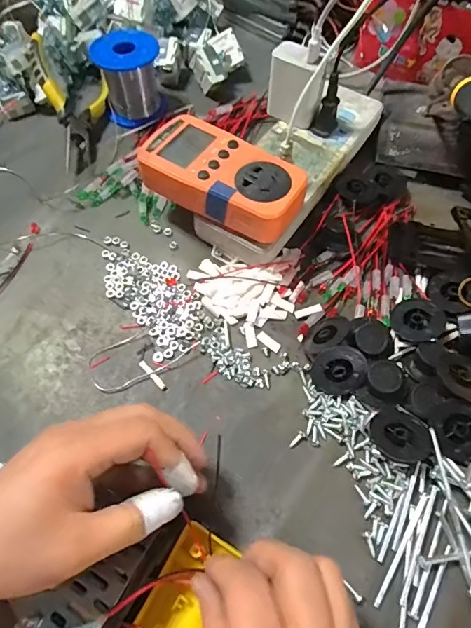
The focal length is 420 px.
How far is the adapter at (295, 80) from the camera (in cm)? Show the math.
Edge pixels: (296, 43), (296, 127)
Physical span ~ 7.5 cm
Span in the image = 127 - 43 = 84 px
Depth = focal length * physical span / span in the image = 420 * 7.5 / 84 = 37.5 cm
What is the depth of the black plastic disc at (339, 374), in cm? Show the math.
Edge pixels: (309, 371), (367, 371)
Physical span ~ 4.1 cm
Span in the image = 367 - 309 = 58 px
Depth = focal length * physical span / span in the image = 420 * 4.1 / 58 = 29.7 cm
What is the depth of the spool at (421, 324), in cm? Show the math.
Edge pixels: (389, 321), (446, 321)
Physical span ~ 4.4 cm
Span in the image = 446 - 389 = 57 px
Depth = focal length * physical span / span in the image = 420 * 4.4 / 57 = 32.4 cm
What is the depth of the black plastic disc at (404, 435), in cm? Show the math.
Edge pixels: (369, 435), (429, 435)
Physical span ~ 4.0 cm
Span in the image = 429 - 369 = 60 px
Depth = focal length * physical span / span in the image = 420 * 4.0 / 60 = 28.0 cm
